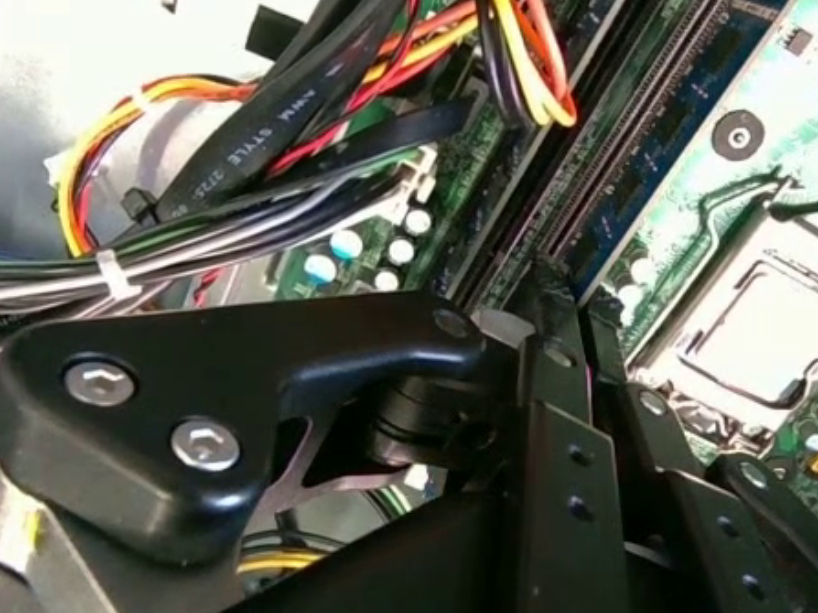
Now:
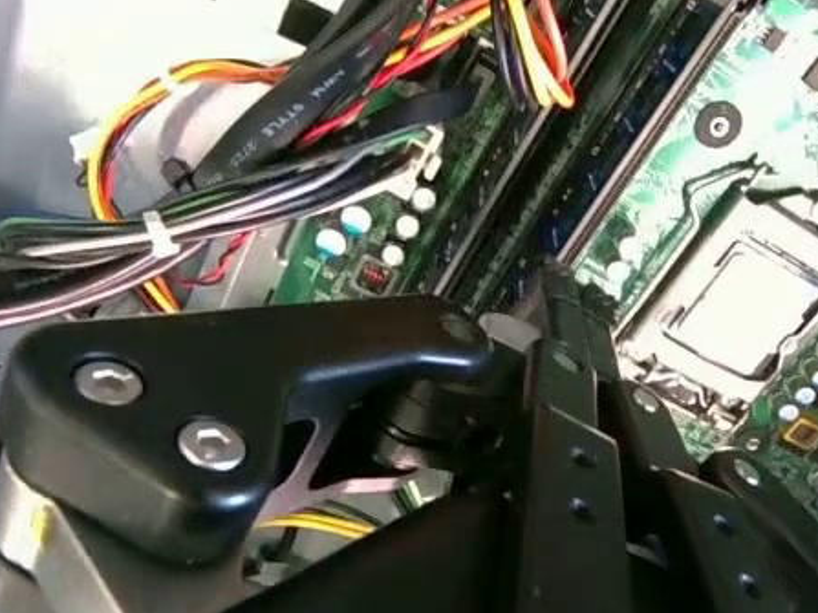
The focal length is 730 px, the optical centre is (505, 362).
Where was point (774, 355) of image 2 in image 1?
[801, 381]
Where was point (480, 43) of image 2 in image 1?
[475, 51]
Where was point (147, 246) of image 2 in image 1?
[102, 288]
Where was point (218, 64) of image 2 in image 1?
[191, 81]
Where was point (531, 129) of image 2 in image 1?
[530, 148]
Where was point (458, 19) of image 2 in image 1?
[445, 28]
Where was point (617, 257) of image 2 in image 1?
[629, 279]
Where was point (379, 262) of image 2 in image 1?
[373, 288]
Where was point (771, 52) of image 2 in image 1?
[796, 55]
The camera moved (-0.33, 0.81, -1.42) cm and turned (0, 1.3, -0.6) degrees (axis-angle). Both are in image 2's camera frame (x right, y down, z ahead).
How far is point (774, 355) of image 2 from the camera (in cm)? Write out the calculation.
In image 1: (801, 381)
Lens distortion: small
Corrected for the turn = (801, 381) rotated by (0, -1.3, 0.6) degrees = (782, 384)
Shift in y = 384 - 355 = 29 px
Pixels from centre = 384 - 362 = 22 px
Depth = (focal length · move down - pixels from centre · move ahead) / shift = (730 · 0.81 - 22 · (-1.42)) / 29 = (591.3 - (-31.24)) / 29 = 622.54 / 29 = 21.5 cm
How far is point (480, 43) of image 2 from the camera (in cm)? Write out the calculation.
In image 1: (475, 51)
Lens distortion: small
Corrected for the turn = (475, 51) rotated by (0, -1.3, 0.6) degrees = (462, 50)
Shift in x = 462 - 480 = -18 px
Pixels from centre = 462 - 505 = -43 px
Depth = (focal length · move right - pixels from centre · move ahead) / shift = (730 · (-0.33) - (-43) · (-1.42)) / (-18) = (-240.9 - 61.06) / (-18) = -301.96 / (-18) = 16.8 cm
